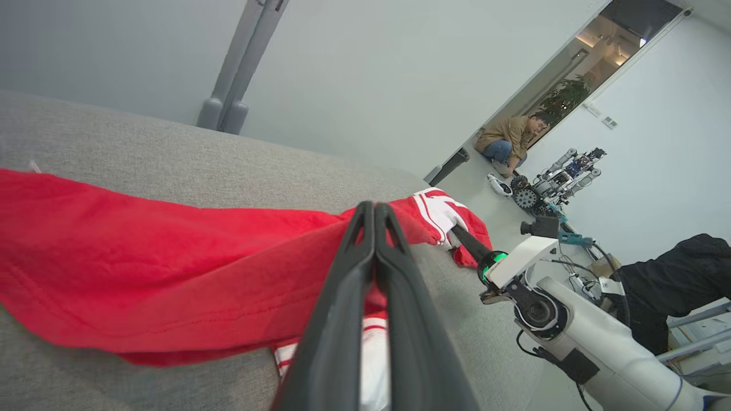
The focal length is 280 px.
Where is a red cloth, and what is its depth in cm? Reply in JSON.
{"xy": [163, 283], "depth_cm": 18.8}
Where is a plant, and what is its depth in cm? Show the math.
Location: (572, 90)
Endpoints: (557, 86), (575, 107)
Span in pixels = sqrt((575 - 557)**2 + (107 - 86)**2) = 28 px
True span ~ 33.4 cm
Depth = focal length * true span / span in pixels = 280 * 33.4 / 28 = 334.0 cm
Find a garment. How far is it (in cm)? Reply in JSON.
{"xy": [509, 130], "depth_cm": 321.0}
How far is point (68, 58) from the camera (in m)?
0.425
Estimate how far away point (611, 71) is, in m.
3.006
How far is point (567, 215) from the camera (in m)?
3.182
